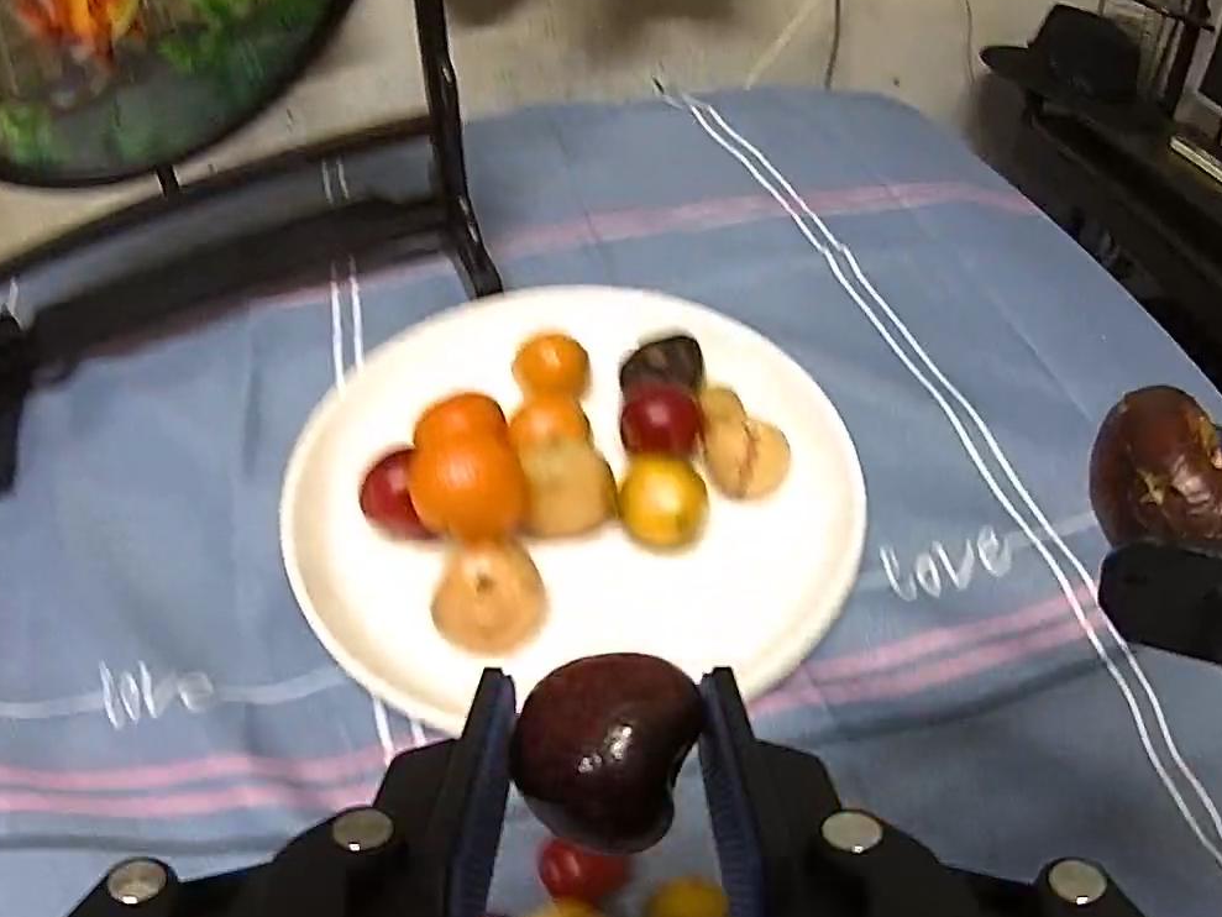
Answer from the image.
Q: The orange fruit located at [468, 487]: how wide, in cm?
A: 4.5 cm
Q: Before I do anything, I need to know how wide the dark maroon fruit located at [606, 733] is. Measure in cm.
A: 2.5 cm
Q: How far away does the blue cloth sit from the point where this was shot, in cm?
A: 28.8 cm
